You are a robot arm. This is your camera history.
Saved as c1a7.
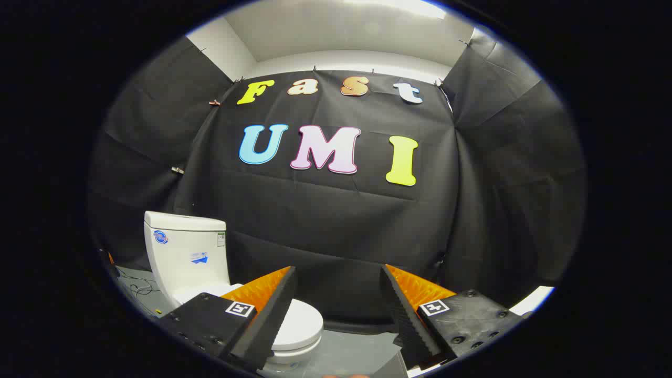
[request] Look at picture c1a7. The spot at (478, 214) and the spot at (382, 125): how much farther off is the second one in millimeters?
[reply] 298 mm
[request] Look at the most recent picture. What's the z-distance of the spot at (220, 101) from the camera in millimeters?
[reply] 1124 mm
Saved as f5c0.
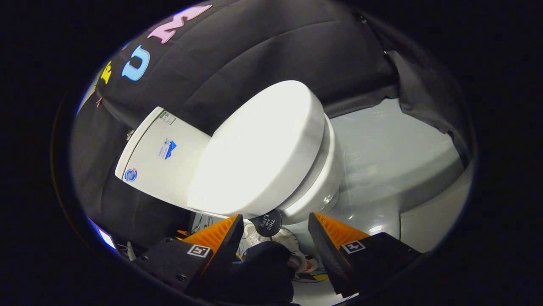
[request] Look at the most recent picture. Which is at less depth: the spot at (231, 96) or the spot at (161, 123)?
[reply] the spot at (161, 123)
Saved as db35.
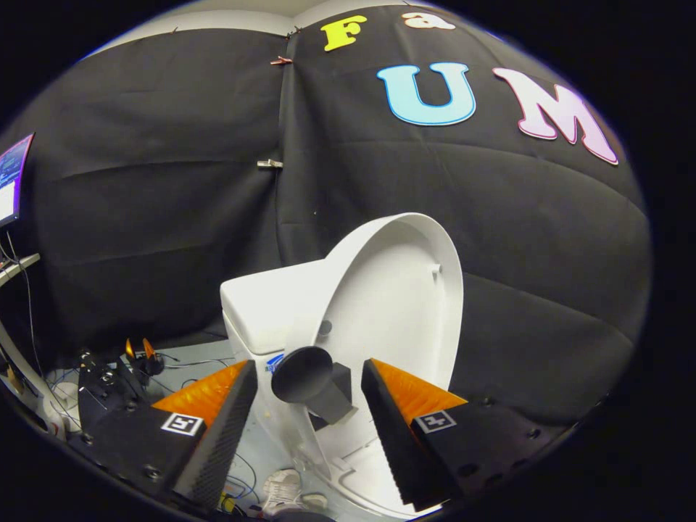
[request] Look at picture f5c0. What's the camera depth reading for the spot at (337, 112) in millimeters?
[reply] 581 mm
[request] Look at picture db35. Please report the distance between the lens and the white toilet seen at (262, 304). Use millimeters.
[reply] 197 mm
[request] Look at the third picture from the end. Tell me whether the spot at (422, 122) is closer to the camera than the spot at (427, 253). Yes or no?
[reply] no
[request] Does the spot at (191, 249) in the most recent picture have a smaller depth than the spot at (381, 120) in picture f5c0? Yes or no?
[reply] no
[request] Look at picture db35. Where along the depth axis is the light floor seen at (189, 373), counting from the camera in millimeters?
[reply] 759 mm
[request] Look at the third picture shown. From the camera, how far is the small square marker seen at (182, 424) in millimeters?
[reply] 48 mm
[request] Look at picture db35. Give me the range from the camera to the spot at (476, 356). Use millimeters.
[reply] 593 mm
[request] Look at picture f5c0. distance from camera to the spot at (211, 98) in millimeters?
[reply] 613 mm
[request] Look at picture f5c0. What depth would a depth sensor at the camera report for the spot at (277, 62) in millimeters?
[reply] 445 mm
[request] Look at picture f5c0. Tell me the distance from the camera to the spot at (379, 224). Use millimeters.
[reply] 260 mm
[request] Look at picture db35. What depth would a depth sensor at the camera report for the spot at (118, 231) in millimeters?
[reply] 525 mm
